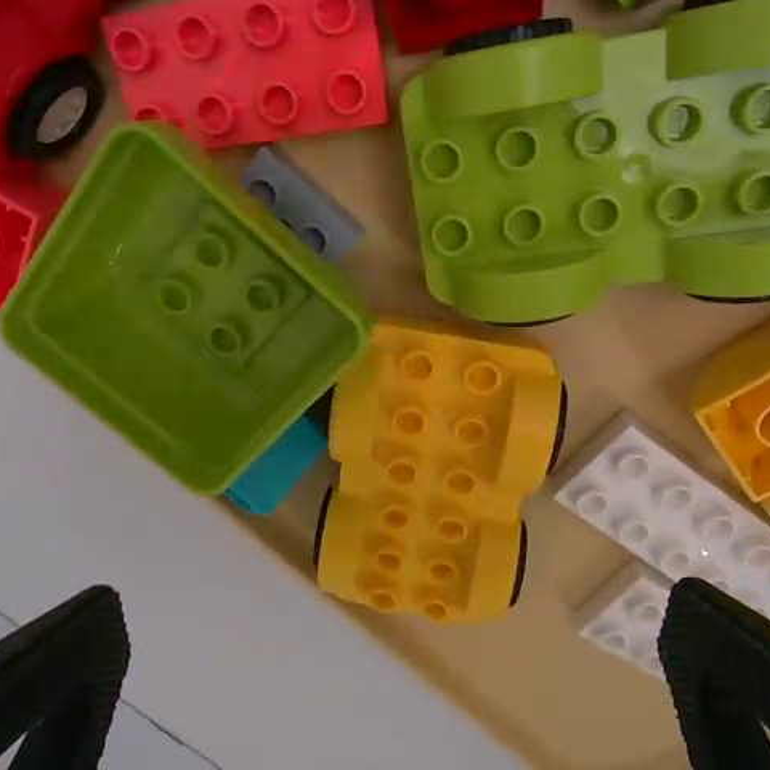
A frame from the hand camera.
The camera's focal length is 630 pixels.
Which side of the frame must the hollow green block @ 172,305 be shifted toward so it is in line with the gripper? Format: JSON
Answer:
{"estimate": "right"}
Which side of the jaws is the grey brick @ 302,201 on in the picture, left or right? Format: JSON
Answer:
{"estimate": "left"}
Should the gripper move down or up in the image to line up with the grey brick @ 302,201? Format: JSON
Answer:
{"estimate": "up"}
